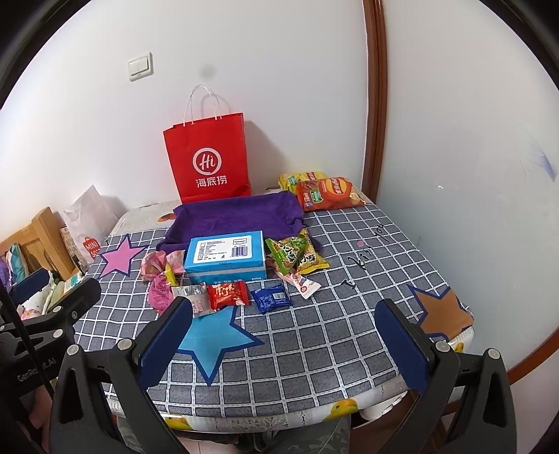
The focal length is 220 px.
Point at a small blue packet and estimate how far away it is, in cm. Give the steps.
Location: (273, 297)
Edges: (255, 303), (286, 293)
Span in the image = sqrt((286 - 255)**2 + (303 - 293)**2) = 33 px
Real span ~ 5.7 cm
Depth = focal length * real span / span in the image = 220 * 5.7 / 33 = 38.0 cm
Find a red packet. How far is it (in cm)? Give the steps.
Location: (227, 293)
Edges: (226, 283), (230, 305)
Span in the image = sqrt((230 - 226)**2 + (305 - 283)**2) = 22 px
Real span ~ 4.0 cm
Depth = focal length * real span / span in the image = 220 * 4.0 / 22 = 40.0 cm
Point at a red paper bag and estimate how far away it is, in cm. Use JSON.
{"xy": [210, 161], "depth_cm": 55.8}
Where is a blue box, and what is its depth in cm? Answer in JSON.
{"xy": [225, 257], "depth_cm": 38.7}
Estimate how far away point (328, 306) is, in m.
0.355
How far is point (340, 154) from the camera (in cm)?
75.3
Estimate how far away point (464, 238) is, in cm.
41.3
